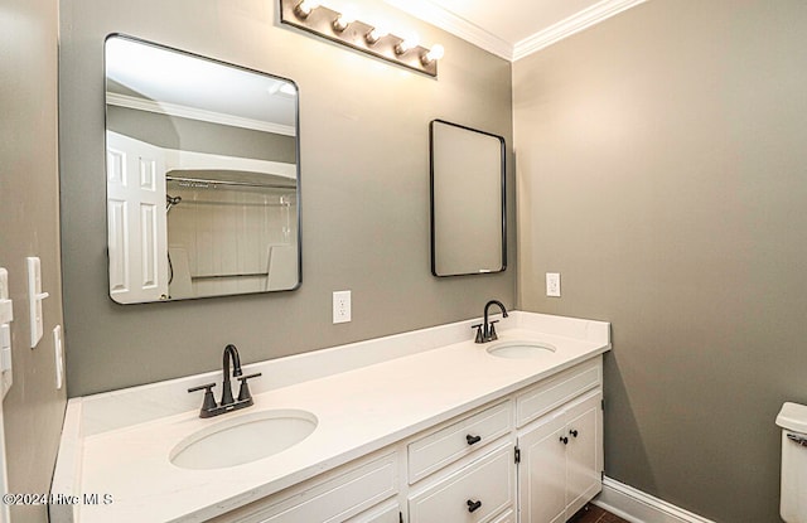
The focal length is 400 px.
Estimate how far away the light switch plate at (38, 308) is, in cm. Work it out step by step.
Endpoints: (32, 256), (37, 346)
Real size ~ 14.4 cm
Size in pixels = sqrt((37 - 32)**2 + (346 - 256)**2) = 90 px
Depth = focal length * real size / size in pixels = 400 * 14.4 / 90 = 64.0 cm
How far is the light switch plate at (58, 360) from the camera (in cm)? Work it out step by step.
Endpoints: (57, 325), (60, 388)
Real size ~ 15.0 cm
Size in pixels = sqrt((60 - 57)**2 + (388 - 325)**2) = 63 px
Depth = focal length * real size / size in pixels = 400 * 15.0 / 63 = 95.2 cm
